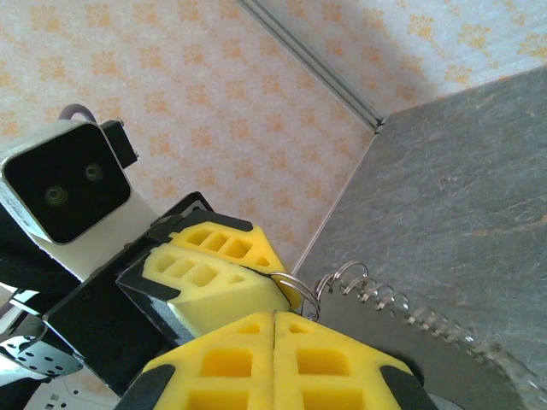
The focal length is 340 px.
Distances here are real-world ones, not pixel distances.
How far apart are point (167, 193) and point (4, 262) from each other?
0.571 m

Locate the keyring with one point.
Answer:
(301, 284)

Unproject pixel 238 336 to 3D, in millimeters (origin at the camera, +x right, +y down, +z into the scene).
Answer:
(-9, 30, 75)

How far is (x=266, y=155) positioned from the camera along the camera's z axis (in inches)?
32.92

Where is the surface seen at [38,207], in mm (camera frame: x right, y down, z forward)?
(-94, 2, 130)

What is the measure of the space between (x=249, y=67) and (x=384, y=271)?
0.564 meters

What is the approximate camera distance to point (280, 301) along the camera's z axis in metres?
0.116

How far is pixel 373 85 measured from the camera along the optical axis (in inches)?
32.58

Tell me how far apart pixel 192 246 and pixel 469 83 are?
705 mm

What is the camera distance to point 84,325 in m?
0.138

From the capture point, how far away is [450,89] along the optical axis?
693 millimetres

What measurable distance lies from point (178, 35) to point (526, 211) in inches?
28.90

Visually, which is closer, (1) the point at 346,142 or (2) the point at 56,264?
(2) the point at 56,264

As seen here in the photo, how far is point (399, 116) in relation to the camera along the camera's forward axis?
2.675 ft

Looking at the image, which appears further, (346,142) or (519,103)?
(346,142)

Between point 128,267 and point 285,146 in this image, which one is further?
point 285,146

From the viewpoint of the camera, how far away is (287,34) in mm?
814

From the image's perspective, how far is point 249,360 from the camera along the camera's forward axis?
0.070 metres
